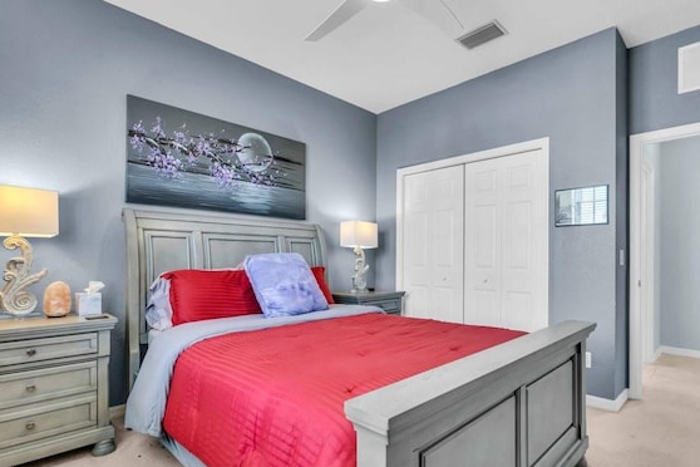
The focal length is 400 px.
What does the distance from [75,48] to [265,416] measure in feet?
8.94

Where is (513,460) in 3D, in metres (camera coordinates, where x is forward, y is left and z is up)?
(1.45, -0.62, -0.86)

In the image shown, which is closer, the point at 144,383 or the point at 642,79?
the point at 144,383

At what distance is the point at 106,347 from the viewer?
227 cm

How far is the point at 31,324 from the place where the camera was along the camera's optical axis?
209 cm

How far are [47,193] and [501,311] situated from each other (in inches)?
137

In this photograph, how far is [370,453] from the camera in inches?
36.7

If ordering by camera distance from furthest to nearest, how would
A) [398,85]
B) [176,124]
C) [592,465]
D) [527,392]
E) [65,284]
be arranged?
[398,85] → [176,124] → [65,284] → [592,465] → [527,392]

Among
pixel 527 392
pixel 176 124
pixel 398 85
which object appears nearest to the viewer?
pixel 527 392

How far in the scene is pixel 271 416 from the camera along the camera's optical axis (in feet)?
4.24

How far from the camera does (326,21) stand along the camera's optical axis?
2.27 metres

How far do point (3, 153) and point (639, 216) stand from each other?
4410mm

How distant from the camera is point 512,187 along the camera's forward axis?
3569mm

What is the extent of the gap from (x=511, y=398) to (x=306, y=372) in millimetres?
773

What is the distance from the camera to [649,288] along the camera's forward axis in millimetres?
4049

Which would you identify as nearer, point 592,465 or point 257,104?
point 592,465

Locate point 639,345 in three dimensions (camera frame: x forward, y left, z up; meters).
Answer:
(3.04, -2.31, -0.90)

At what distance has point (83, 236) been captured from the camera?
8.71 feet

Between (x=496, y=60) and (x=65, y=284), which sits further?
(x=496, y=60)

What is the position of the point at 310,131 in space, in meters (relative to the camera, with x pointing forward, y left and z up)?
(4.05, 0.39, 1.03)

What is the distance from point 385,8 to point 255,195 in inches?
70.8

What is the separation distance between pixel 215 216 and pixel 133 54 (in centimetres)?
126

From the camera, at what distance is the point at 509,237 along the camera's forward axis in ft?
11.6
